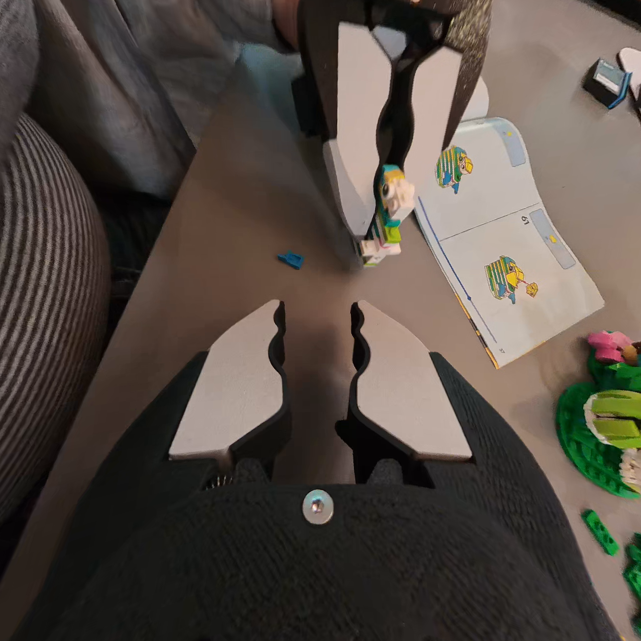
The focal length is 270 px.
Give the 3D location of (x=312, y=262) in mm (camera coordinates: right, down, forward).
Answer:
(-5, -37, 172)

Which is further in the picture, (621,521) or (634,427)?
(621,521)

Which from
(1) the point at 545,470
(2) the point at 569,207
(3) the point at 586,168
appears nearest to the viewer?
(1) the point at 545,470

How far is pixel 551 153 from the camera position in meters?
0.256

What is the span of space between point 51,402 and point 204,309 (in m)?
0.082

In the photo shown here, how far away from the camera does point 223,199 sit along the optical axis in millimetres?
170

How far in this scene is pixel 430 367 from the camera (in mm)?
87

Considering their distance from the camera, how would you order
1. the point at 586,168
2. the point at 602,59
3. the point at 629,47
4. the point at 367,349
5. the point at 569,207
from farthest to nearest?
the point at 629,47, the point at 602,59, the point at 586,168, the point at 569,207, the point at 367,349

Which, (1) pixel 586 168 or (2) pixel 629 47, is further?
(2) pixel 629 47

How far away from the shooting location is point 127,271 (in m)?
0.217

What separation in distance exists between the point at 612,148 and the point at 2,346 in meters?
0.504

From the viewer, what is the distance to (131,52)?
0.599ft

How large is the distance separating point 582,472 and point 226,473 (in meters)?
0.224

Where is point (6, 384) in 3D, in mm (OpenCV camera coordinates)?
(-128, 26, 110)

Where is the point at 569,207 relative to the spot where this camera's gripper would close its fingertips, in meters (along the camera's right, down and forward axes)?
(0.222, -0.093, 0.096)

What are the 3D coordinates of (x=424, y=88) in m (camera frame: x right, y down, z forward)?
(0.050, -0.111, 0.129)

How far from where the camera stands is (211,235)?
162mm

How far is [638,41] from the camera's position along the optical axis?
36.2 cm

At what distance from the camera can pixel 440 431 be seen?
0.068 m

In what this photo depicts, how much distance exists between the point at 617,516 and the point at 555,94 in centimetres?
38.5

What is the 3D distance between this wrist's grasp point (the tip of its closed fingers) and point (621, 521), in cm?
23.5

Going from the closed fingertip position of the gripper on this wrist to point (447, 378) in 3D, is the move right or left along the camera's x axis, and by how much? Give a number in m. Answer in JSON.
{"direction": "right", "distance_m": 0.040}

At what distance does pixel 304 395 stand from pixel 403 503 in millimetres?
102

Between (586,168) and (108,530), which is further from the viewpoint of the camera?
(586,168)

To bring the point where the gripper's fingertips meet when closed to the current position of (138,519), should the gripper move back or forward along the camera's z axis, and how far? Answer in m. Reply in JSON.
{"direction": "back", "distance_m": 0.093}

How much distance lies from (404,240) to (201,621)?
0.199 metres

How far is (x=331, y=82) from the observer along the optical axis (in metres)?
0.117
